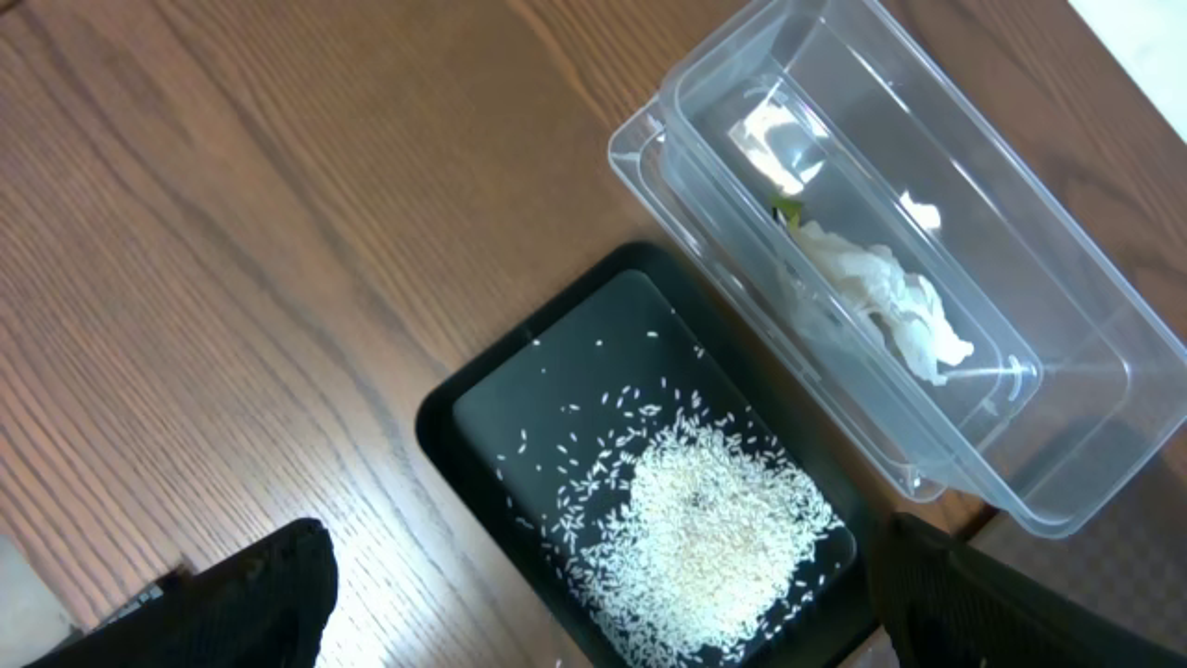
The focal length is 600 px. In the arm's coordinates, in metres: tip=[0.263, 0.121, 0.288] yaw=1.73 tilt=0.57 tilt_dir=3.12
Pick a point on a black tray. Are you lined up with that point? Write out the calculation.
Black tray: pixel (627, 331)
Going straight down, the gripper lands at: (540, 436)
Gap right in the image: about 0.057 m
Gap up in the image: about 0.069 m
Image right, in the arm's axes = (cos(yaw), sin(yaw)) = (cos(1.73), sin(1.73)) = (-0.159, 0.987)
Image up, in the arm's axes = (-sin(yaw), cos(yaw)) = (-0.987, -0.159)
Move = gap right * image right + gap up * image up = 0.057 * (-0.159, 0.987) + 0.069 * (-0.987, -0.159) = (-0.077, 0.045) m
New position = tip + move = (0.263, 0.121) + (-0.077, 0.045) = (0.186, 0.166) m
Length of the move = sqrt((-0.077)^2 + 0.045^2) = 0.089 m
Lined up (within 0.02 m)? 0.089 >= 0.02, so no
